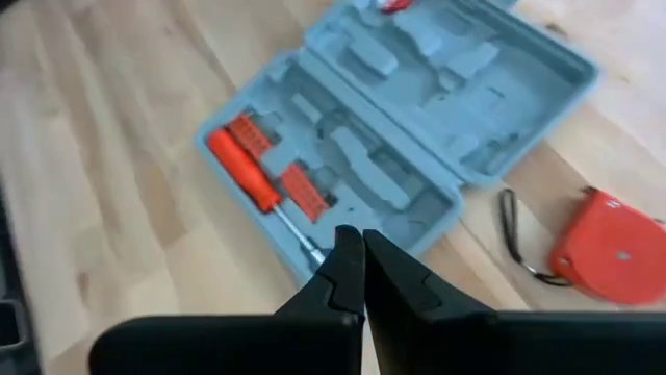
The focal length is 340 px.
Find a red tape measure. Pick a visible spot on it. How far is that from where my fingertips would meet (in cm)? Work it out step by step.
Where the fingertips would meet: pixel (364, 246), depth: about 10.9 cm
Red tape measure: pixel (610, 245), depth: about 20.3 cm
Forward = object depth - fingertip depth = 20.3 - 10.9 = 9.4 cm
Right of the fingertips: about 15.9 cm
Down from the fingertips: about 1.6 cm
Straight-line distance = sqrt(forward^2 + right^2 + down^2) = sqrt(9.4^2 + 15.9^2 + 1.6^2) = 18.5 cm
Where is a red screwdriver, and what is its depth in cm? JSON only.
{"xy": [255, 171], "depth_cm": 27.4}
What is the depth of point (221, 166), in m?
0.283
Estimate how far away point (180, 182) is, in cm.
31.3
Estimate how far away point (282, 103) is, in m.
0.300
